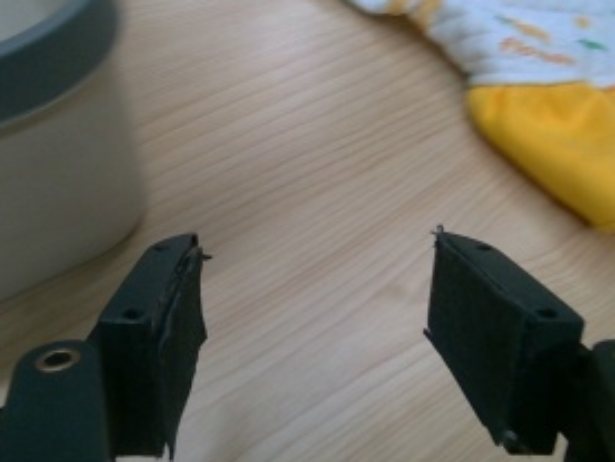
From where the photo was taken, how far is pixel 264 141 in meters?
0.21

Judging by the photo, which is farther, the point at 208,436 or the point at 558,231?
the point at 558,231

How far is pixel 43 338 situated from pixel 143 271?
0.319 feet

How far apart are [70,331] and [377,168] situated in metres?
0.13

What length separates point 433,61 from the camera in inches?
9.63

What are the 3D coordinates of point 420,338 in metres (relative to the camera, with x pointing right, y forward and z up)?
(0.037, 0.162, -0.035)

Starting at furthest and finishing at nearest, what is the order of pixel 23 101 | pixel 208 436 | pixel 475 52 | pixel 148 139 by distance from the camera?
pixel 475 52 > pixel 148 139 > pixel 208 436 > pixel 23 101

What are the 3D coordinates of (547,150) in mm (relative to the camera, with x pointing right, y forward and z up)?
(92, 195, 31)

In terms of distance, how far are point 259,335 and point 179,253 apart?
0.08 metres

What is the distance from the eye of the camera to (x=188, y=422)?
14.3cm

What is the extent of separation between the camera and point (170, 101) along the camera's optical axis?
0.22m

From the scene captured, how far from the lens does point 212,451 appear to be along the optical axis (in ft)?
0.45

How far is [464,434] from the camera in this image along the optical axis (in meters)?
0.14

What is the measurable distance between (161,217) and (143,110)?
63 millimetres

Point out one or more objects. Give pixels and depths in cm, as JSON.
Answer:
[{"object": "skirt hem", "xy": [598, 143], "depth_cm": 19.8}]

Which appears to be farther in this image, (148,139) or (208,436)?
(148,139)

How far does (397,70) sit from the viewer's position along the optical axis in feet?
0.79

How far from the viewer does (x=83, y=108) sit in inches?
4.77
